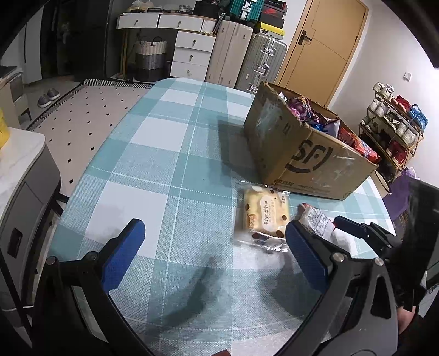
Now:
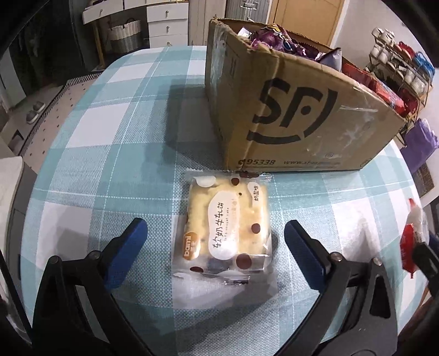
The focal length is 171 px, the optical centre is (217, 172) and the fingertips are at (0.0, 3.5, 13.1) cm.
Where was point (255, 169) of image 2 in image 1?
[280, 187]
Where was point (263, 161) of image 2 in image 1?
[287, 182]
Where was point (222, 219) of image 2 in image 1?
[267, 209]
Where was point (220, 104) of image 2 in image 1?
[267, 146]
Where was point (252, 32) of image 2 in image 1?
[287, 98]
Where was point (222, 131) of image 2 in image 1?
[266, 162]
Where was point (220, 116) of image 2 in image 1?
[266, 153]
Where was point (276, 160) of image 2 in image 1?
[294, 183]
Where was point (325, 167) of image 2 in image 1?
[320, 193]
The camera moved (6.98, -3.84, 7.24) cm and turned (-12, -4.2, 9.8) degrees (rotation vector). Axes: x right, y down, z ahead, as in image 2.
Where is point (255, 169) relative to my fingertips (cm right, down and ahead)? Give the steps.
Match in image 1: (280, 187)
Lens distortion: too large to triangulate
Depth by eye: about 14.8 cm
Right of the camera = (x - centre x) * depth / focal length = (255 - 217) * 14.8 / 171 = 3.3 cm
Down from the camera = (y - centre y) * depth / focal length = (169 - 172) * 14.8 / 171 = -0.3 cm
From the fingertips = (right, down, depth) - fingertips = (3.3, -0.3, 14.8) - (0.0, 3.5, 13.1) = (3.3, -3.8, 1.7) cm
Between the fingers? no
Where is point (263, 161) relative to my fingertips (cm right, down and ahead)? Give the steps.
Match in image 1: (287, 182)
Lens distortion: too large to triangulate
Depth by eye: about 13.7 cm
Right of the camera = (x - centre x) * depth / focal length = (263 - 217) * 13.7 / 171 = 3.7 cm
Down from the camera = (y - centre y) * depth / focal length = (161 - 172) * 13.7 / 171 = -0.9 cm
From the fingertips = (right, down, depth) - fingertips = (3.7, -0.9, 13.7) - (0.0, 3.5, 13.1) = (3.7, -4.4, 0.6) cm
Between the fingers? no
